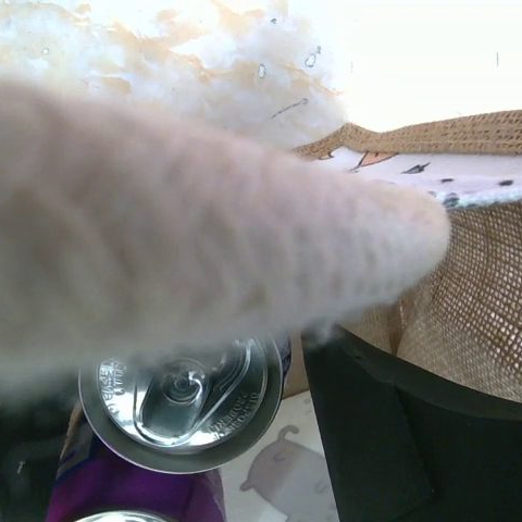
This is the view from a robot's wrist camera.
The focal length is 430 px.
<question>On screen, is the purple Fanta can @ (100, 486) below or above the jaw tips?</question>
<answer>Below.</answer>
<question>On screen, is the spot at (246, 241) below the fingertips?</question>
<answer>No.</answer>
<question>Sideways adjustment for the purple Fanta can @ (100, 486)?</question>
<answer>Left by 0.027m.</answer>
